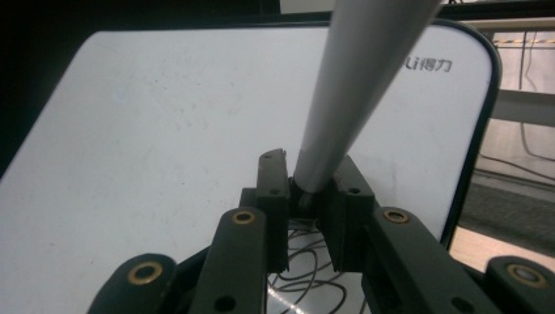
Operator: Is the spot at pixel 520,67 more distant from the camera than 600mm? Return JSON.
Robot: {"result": true}
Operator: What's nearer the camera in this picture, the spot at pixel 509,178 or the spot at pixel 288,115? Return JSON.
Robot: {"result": "spot at pixel 288,115"}
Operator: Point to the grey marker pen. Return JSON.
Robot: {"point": [356, 84]}
